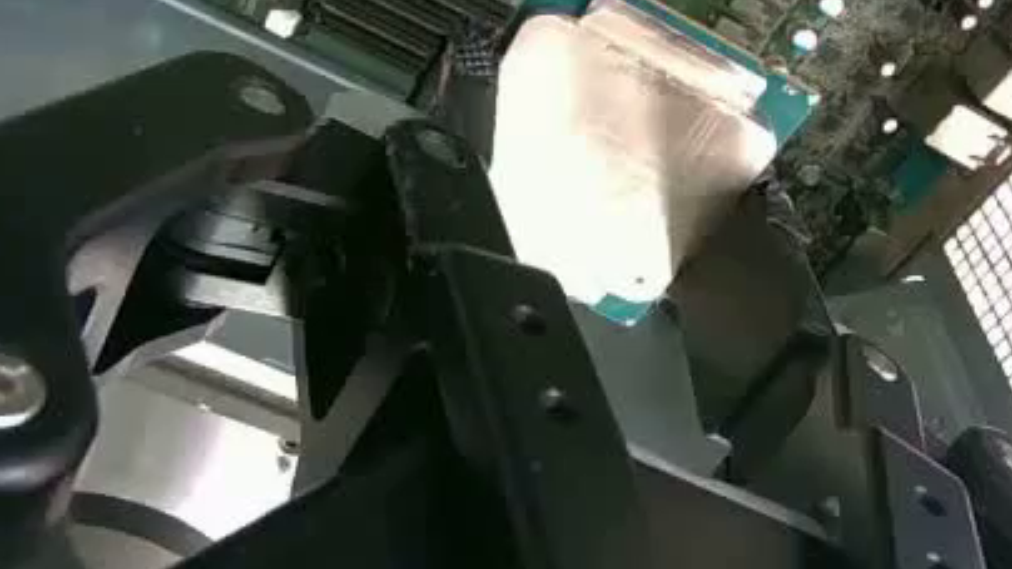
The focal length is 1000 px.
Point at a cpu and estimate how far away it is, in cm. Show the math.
Position in the image: (609, 154)
Edge pixels: (500, 66), (715, 212)
Span in the image = sqrt((715 - 500)^2 + (212 - 66)^2) = 260 px
Physical span ≈ 3.9 cm
Depth = focal length * physical span / span in the image = 1000 * 3.9 / 260 = 15.0 cm
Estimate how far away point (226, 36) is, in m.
0.32
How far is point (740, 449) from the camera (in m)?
0.12
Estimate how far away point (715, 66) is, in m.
0.15
